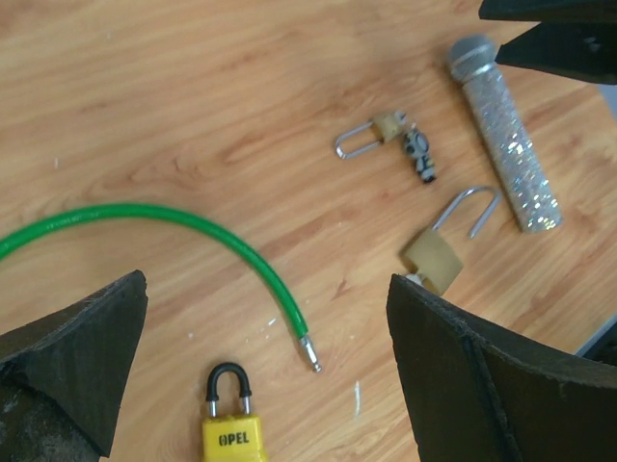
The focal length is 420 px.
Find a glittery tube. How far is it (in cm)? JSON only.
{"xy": [473, 67], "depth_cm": 45.5}
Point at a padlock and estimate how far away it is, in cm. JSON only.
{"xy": [232, 432], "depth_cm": 30.8}
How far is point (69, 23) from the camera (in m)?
0.355
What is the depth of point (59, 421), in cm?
8.7
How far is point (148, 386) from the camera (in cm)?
32.0
